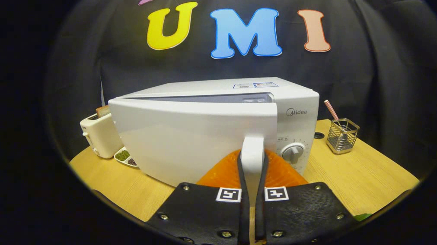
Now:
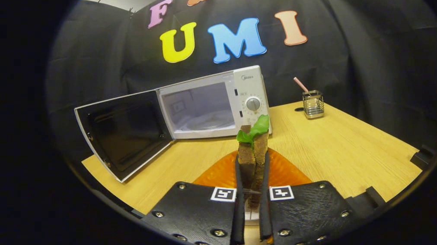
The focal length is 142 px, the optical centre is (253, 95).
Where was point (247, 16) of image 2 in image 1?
[265, 6]
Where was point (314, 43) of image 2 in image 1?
[338, 54]
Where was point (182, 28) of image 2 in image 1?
[178, 7]
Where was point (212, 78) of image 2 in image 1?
[221, 95]
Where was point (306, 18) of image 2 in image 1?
[332, 23]
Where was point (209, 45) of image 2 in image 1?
[209, 33]
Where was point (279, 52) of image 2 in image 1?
[295, 58]
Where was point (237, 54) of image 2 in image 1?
[243, 51]
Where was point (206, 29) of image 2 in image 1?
[209, 13]
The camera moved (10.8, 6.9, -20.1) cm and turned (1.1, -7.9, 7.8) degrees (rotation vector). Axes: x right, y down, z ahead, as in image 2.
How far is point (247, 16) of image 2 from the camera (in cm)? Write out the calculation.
Match in image 1: (265, 6)
Lens distortion: too large to triangulate
Estimated depth ≈ 77.8 cm
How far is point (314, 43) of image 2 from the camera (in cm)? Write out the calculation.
Match in image 1: (338, 54)
Lens distortion: too large to triangulate
Estimated depth ≈ 74.5 cm
